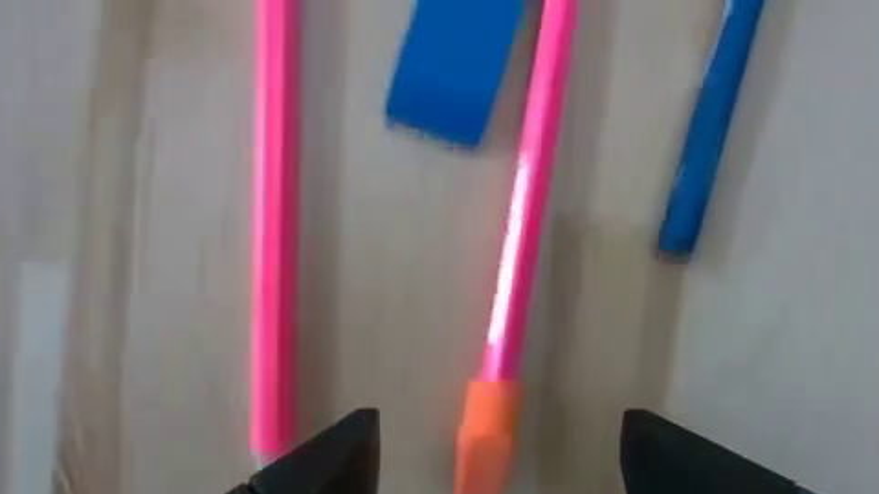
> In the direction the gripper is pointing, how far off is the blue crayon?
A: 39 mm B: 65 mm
A
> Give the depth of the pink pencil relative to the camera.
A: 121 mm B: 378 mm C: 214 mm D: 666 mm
A
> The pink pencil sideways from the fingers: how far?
Right by 1 mm.
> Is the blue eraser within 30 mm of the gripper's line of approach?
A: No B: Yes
A
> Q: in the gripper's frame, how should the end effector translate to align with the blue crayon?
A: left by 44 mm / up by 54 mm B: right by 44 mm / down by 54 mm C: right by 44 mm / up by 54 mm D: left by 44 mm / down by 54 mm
C
